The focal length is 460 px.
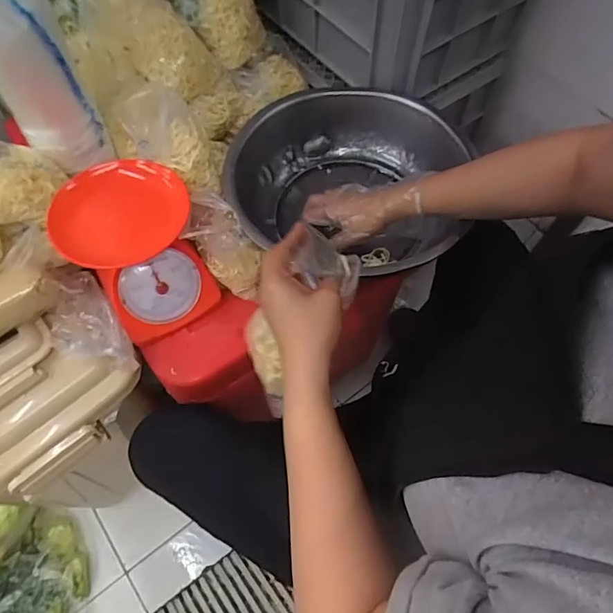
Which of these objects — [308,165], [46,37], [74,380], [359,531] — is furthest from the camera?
[308,165]

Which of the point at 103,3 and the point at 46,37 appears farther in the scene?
the point at 103,3

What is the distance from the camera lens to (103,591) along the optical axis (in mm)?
983

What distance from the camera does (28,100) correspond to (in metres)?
0.545

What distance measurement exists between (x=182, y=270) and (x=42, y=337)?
19.8 cm

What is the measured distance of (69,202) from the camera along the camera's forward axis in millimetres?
550

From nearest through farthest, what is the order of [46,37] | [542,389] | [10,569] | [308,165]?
[46,37] < [542,389] < [308,165] < [10,569]

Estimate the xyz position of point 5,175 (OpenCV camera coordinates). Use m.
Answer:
(-0.347, -0.152, 0.534)

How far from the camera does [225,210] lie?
1.980ft

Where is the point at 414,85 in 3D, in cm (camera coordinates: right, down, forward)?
(17.6, -36.1, 75.5)

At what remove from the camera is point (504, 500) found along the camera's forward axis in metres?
0.234

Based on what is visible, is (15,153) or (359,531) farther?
(15,153)

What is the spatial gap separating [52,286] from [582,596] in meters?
0.593

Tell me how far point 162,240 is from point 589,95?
91.1 cm

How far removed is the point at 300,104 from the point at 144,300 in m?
0.390

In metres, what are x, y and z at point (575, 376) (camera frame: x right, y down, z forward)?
(0.410, 0.106, 0.705)

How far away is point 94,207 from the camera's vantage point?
0.558 metres

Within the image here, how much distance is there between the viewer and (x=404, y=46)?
69.2 cm

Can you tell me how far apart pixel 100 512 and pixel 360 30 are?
3.614ft

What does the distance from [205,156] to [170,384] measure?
1.039ft

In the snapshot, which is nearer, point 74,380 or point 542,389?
point 74,380

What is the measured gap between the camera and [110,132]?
0.669m

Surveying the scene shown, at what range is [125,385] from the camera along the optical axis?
0.617m
